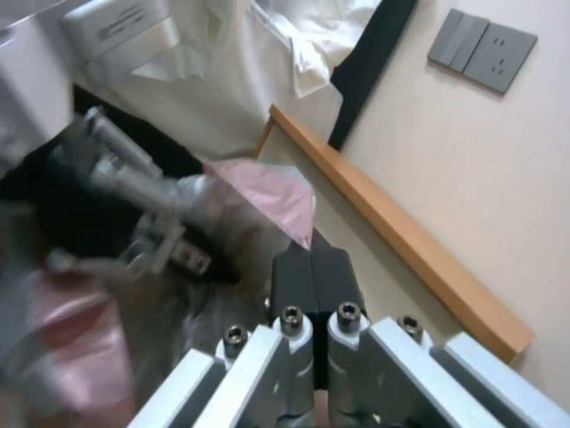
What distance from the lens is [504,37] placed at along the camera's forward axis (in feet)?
1.842

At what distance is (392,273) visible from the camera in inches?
12.04

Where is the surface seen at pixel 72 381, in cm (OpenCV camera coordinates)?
(-8.1, 4.8, 10.9)

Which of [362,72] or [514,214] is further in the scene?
[362,72]

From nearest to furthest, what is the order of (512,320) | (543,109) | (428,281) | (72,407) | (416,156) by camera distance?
(72,407)
(428,281)
(512,320)
(543,109)
(416,156)

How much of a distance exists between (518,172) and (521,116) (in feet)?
0.264

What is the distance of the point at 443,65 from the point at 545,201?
0.288 metres

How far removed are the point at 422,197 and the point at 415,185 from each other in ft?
0.084

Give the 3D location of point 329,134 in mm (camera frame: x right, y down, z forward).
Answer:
(112, -151, 724)

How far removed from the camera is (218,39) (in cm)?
36.8

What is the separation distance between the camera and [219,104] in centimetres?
48.8

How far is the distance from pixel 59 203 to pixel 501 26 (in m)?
0.742

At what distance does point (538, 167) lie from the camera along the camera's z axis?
19.77 inches

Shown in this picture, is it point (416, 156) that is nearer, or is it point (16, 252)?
point (16, 252)

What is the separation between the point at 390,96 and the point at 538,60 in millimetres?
276

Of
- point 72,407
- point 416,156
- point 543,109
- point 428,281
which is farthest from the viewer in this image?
point 416,156

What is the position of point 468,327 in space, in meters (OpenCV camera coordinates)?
(0.155, 0.072, 0.242)

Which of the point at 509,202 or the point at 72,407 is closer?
the point at 72,407

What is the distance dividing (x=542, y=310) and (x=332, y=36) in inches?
21.58

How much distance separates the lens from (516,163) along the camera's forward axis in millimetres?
524

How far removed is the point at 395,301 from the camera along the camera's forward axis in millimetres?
302

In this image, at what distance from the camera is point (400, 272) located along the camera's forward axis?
0.299m

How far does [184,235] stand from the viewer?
17.4 centimetres
